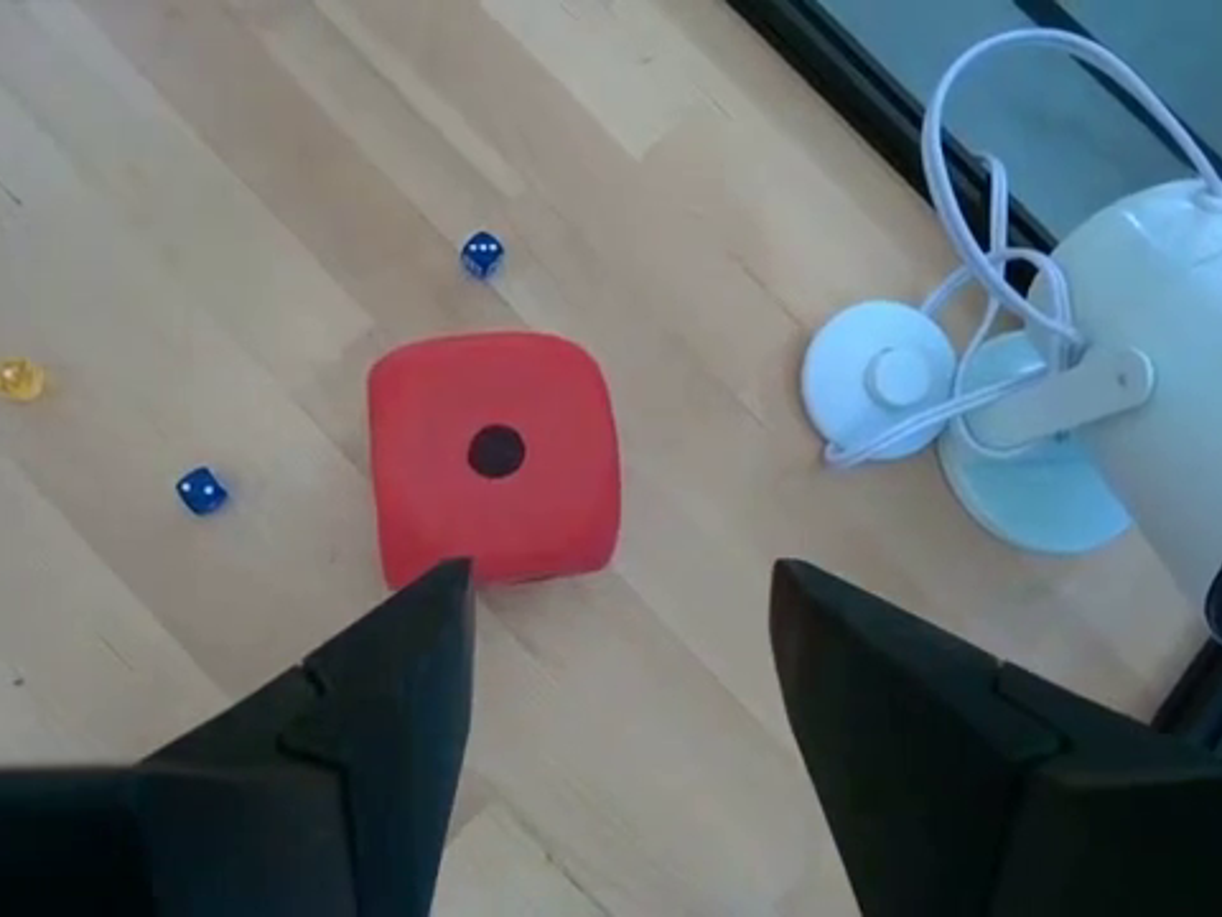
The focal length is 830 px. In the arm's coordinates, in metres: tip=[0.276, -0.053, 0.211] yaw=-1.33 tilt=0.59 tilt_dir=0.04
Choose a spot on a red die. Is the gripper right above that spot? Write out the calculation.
Red die: at (497, 459)
Going straight down, the gripper lands at: (506, 625)
Error right in the image ≈ -0.010 m
Error up in the image ≈ 0.050 m
Image right, in the arm's axes = (cos(yaw), sin(yaw)) = (cos(-1.33), sin(-1.33)) = (0.238, -0.971)
Image up, in the arm's axes = (-sin(yaw), cos(yaw)) = (0.971, 0.238)
Move = error right × image right + error up × image up = -0.010 × (0.238, -0.971) + 0.050 × (0.971, 0.238) = (0.046, 0.022) m
Target = tip + move = (0.276, -0.053) + (0.046, 0.022) = (0.322, -0.031) m
Distance to move = √(0.046² + 0.022²) = 0.051 m
Lined up (within 0.02 m)? 0.051 ≥ 0.02, so no
